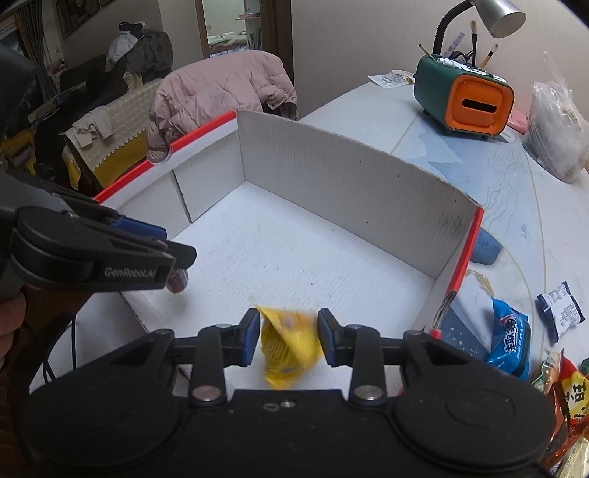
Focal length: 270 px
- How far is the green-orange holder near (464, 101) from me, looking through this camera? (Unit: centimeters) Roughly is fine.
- Around 40cm.
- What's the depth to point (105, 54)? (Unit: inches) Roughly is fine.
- It's 61in away.
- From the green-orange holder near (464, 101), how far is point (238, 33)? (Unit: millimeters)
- Somewhere around 3880mm.
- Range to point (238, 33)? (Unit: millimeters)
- Close to 2915mm.
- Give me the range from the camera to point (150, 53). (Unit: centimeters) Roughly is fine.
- About 124cm.
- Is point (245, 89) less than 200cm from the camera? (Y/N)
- Y
